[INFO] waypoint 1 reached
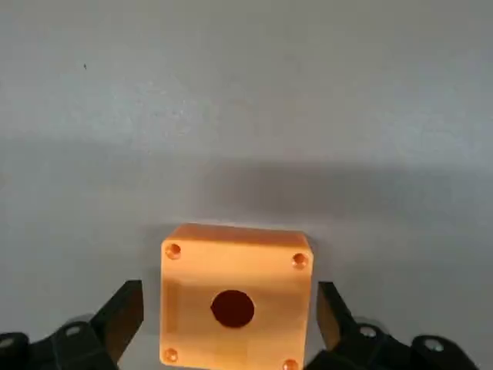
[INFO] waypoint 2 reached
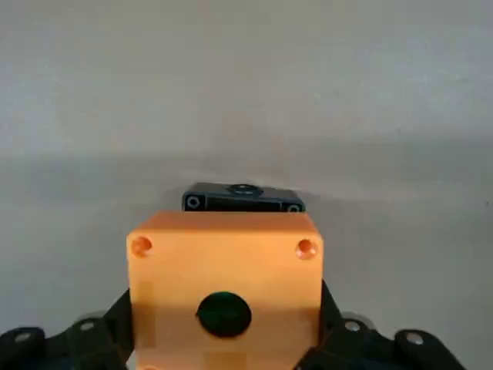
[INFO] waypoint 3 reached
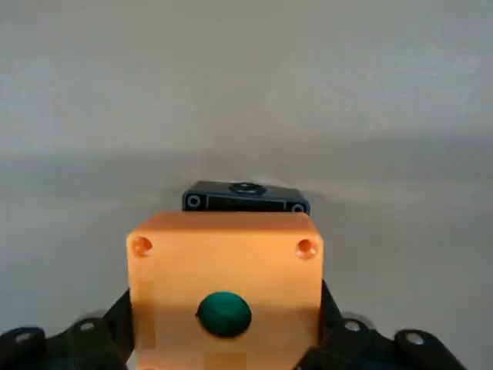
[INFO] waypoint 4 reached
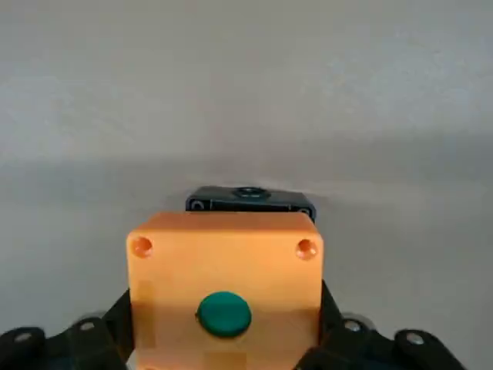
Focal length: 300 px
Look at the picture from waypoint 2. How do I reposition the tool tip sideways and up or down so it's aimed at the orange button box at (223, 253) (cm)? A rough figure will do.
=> Left by 0 cm and up by 3 cm
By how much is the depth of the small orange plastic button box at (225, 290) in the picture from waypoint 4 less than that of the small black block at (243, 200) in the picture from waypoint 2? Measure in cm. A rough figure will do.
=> 5 cm
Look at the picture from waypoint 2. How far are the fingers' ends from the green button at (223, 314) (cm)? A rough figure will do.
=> 4 cm
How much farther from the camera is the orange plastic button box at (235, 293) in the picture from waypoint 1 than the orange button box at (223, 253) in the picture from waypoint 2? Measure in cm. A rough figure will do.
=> 4 cm
